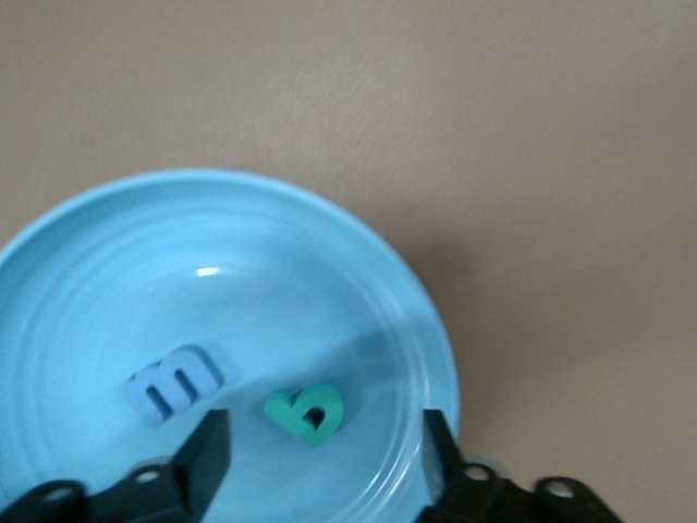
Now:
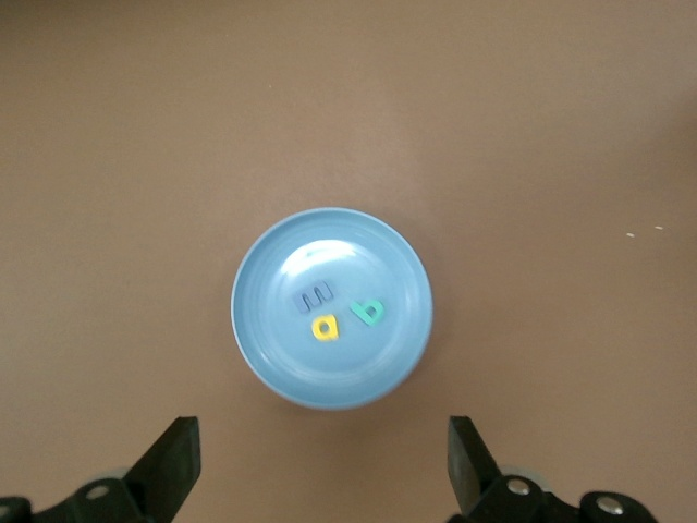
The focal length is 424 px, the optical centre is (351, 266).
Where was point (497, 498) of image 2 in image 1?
on the gripper
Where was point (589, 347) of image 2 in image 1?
out of view
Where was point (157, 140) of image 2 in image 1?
out of view
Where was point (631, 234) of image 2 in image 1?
out of view
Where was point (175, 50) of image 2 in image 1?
out of view
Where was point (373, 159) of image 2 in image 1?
[307, 41]
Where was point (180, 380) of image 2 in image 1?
out of view
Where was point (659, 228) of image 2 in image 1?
out of view
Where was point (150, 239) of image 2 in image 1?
out of view
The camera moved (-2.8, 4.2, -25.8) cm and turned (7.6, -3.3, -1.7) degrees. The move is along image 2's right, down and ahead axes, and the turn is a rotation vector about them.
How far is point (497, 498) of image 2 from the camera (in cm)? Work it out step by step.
Same point in image 1: it moves with the camera, so can't triangulate
Estimated depth ≈ 10.1 cm
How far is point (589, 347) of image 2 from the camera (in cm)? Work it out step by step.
Same point in image 1: out of view, so can't triangulate
Estimated depth ≈ 44.6 cm
